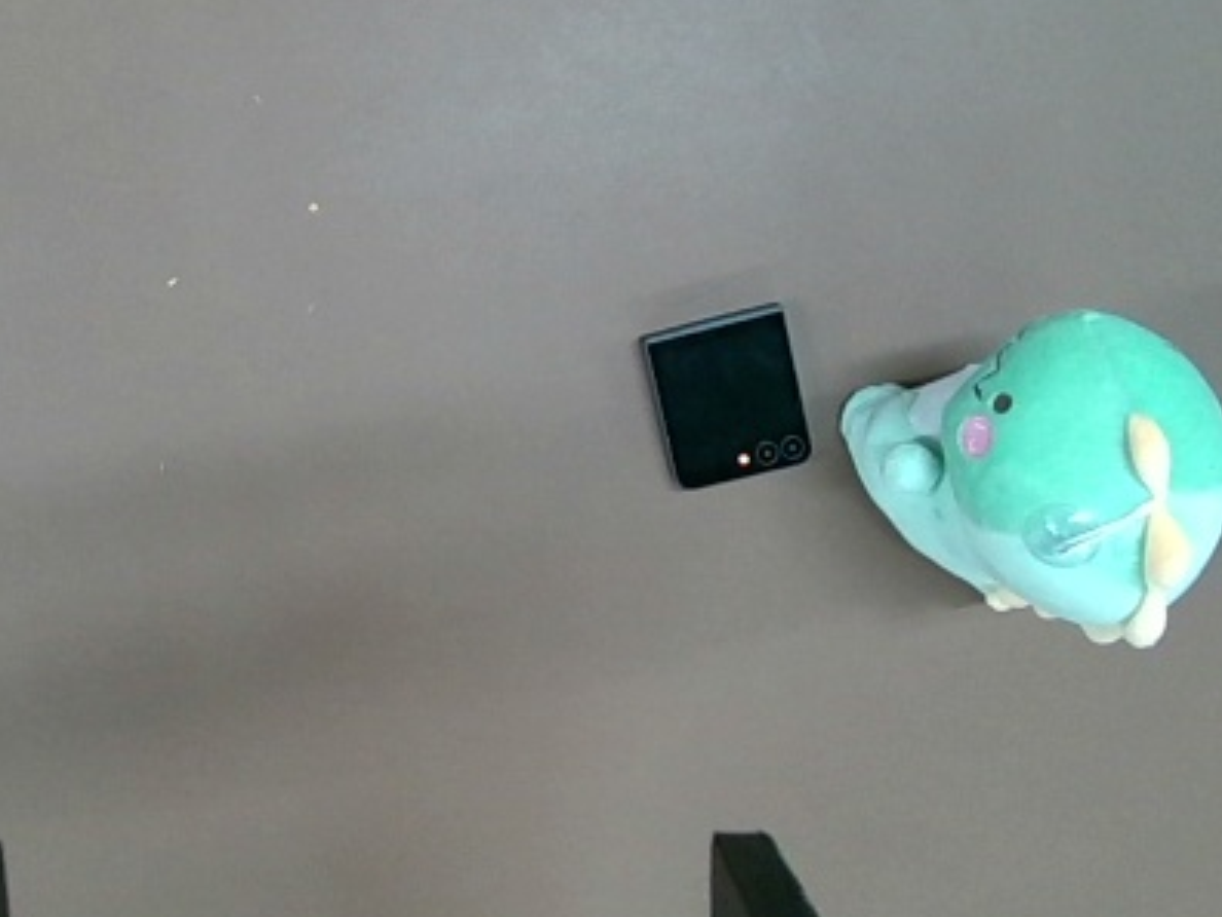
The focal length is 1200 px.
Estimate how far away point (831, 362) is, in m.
0.609
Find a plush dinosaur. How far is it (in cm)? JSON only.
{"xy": [1069, 467], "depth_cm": 44.6}
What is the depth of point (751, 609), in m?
0.632
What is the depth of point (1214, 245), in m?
0.592
